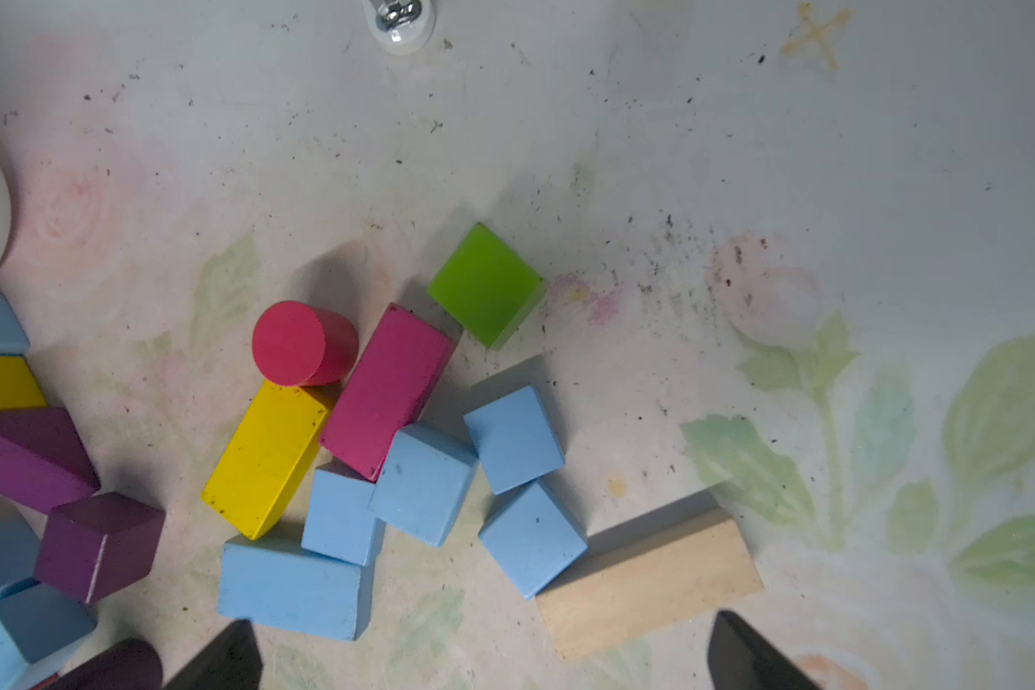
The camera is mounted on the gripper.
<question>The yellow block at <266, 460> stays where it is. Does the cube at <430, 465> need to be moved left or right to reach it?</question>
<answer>Left.</answer>
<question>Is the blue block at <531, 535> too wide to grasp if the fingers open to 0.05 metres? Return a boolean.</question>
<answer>False</answer>
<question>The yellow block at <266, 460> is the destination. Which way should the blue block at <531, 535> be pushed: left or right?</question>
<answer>Left.</answer>
